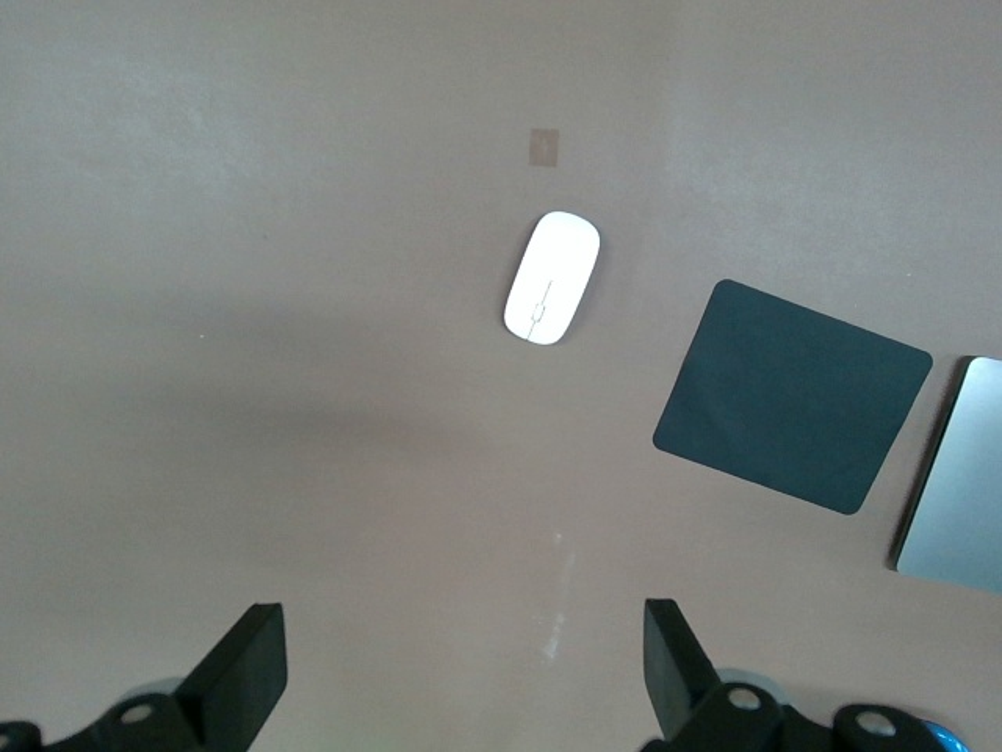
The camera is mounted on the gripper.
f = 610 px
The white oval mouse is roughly 0.06 m across.
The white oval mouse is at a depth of 0.52 m.
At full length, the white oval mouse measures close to 0.11 m.
